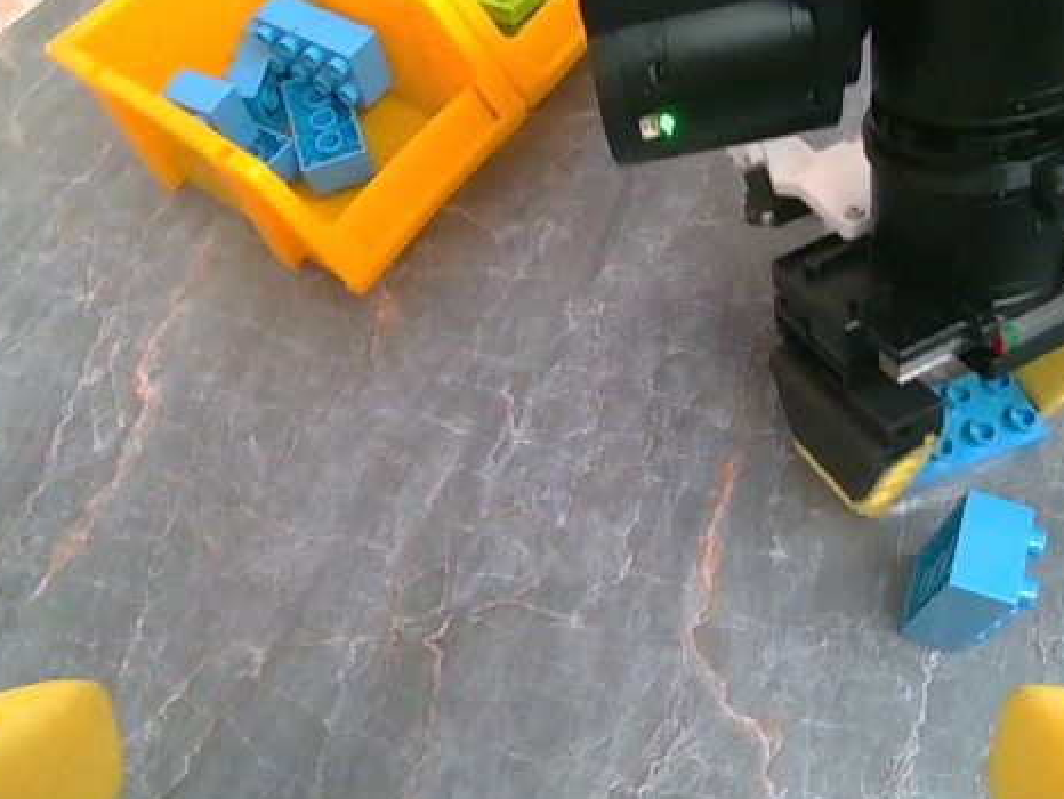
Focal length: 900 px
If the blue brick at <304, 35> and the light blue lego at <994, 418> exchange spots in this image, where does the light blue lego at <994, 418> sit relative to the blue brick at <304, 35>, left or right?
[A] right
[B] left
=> [B]
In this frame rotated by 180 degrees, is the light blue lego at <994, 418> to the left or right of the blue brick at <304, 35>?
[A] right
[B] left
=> [B]
